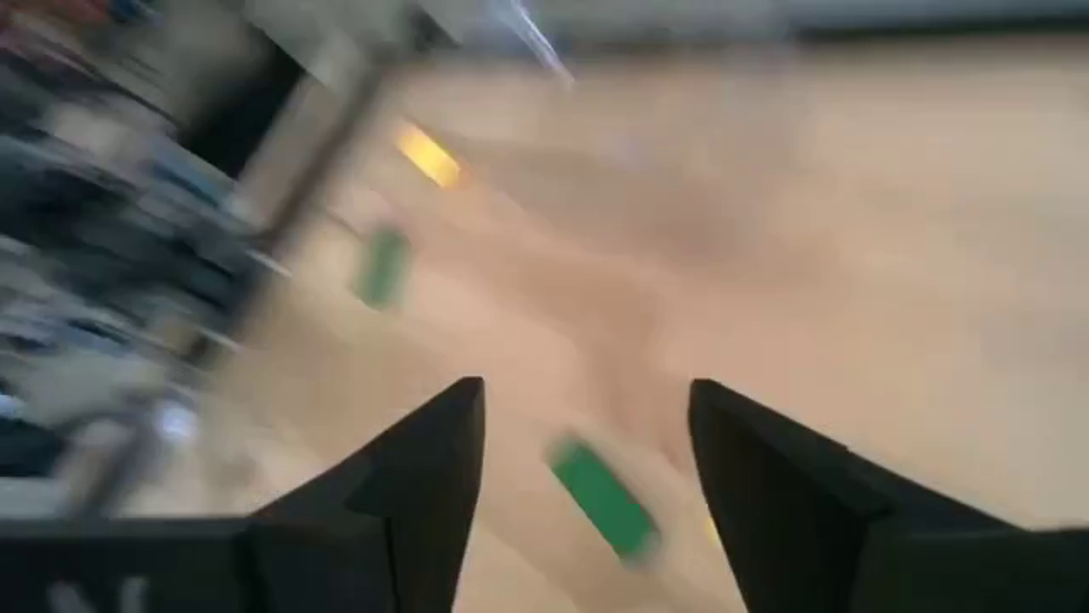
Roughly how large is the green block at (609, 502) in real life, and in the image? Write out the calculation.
Actual size ~ 8.1 cm
Edges: (562, 442), (649, 553)
Size in the image = sqrt((649 - 562)**2 + (553 - 442)**2) = 141 px
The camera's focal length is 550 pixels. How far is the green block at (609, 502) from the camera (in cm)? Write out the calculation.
Depth = focal length * actual size / size in the image = 550 * 8.1 / 141 = 31.6 cm
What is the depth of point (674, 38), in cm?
43.4
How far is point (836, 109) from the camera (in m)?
0.325
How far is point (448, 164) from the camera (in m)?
0.541
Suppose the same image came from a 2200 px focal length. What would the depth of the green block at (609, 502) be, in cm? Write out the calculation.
Depth = focal length * actual size / size in the image = 2200 * 8.1 / 141 = 126.4 cm
